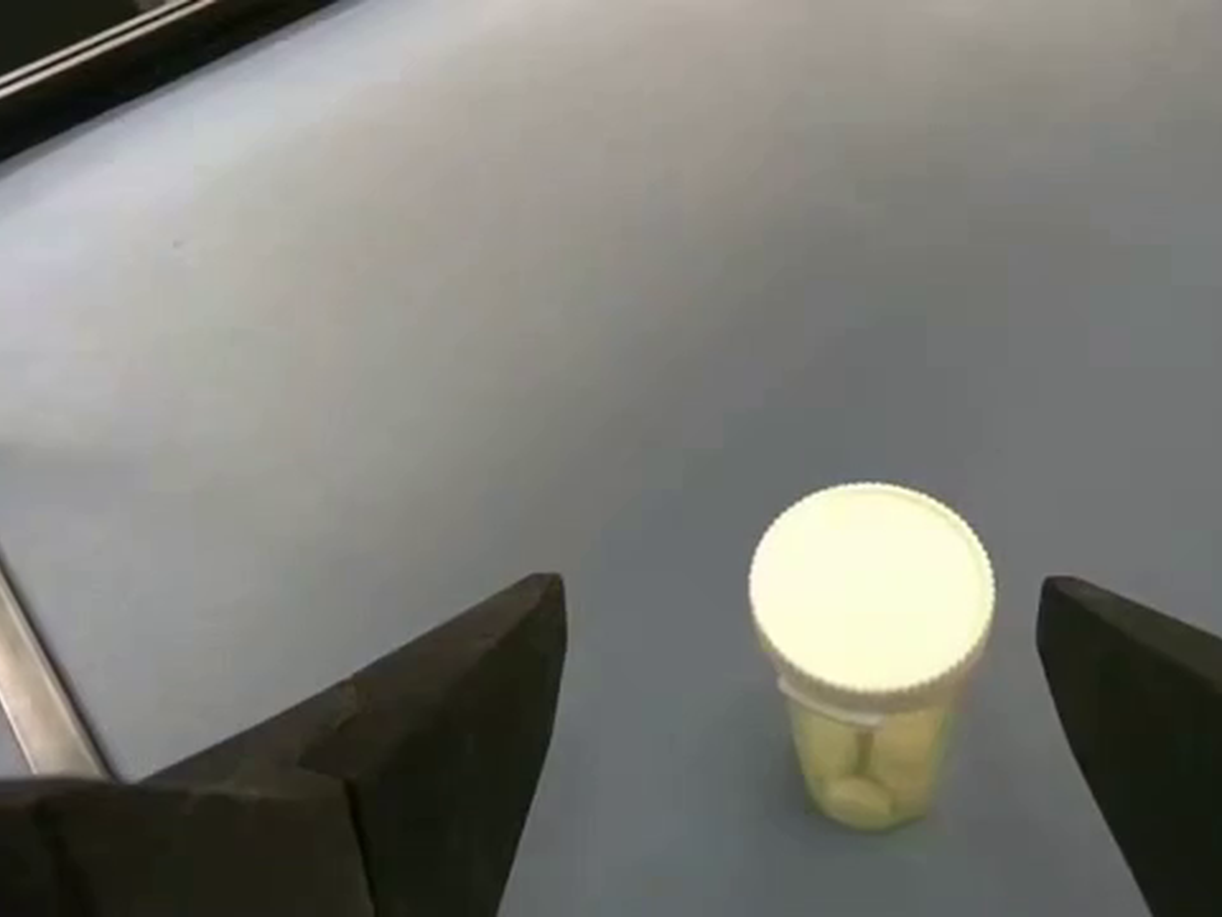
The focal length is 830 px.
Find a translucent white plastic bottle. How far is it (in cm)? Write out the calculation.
Position in the image: (871, 576)
Edge pixels: (780, 683), (991, 616)
Size in pixels = sqrt((991 - 780)^2 + (683 - 616)^2) = 221 px
Physical size: about 2.4 cm
Depth = focal length * physical size / size in pixels = 830 * 2.4 / 221 = 9.0 cm
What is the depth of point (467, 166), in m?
0.268
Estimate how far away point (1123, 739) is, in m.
0.087
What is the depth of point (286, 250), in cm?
25.2
